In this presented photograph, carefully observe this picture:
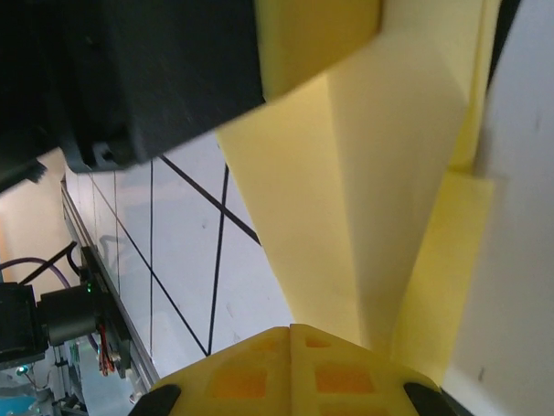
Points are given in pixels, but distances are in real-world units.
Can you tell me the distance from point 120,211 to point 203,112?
0.964ft

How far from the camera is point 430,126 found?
87 mm

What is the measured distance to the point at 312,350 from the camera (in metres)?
0.076

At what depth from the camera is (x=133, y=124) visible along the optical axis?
3.22 inches

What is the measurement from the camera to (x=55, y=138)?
0.299ft

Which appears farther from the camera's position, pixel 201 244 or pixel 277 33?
pixel 201 244

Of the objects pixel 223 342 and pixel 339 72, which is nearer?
pixel 339 72

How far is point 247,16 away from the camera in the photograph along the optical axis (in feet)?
0.231

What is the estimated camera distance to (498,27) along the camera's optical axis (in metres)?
0.072

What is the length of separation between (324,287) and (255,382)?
0.059 m

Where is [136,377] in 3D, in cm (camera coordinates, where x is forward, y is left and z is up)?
(38.4, 15.1, -18.2)

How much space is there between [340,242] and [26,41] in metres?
0.095

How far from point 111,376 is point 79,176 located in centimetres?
28.7

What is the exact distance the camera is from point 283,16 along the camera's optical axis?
0.071 metres

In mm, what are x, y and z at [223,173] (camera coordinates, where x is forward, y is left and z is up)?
(171, 25, 16)

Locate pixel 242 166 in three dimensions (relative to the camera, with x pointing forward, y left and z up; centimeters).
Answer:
(15.6, 1.5, 1.8)

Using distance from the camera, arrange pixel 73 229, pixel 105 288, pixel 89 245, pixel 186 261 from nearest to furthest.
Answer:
pixel 186 261, pixel 105 288, pixel 89 245, pixel 73 229

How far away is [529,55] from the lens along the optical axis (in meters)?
0.069

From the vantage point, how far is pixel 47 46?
0.263 ft

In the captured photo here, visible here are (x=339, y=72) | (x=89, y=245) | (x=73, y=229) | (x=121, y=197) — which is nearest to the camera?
(x=339, y=72)

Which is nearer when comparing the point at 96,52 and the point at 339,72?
the point at 96,52

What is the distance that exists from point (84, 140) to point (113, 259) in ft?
1.095

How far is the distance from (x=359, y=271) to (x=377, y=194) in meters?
0.025
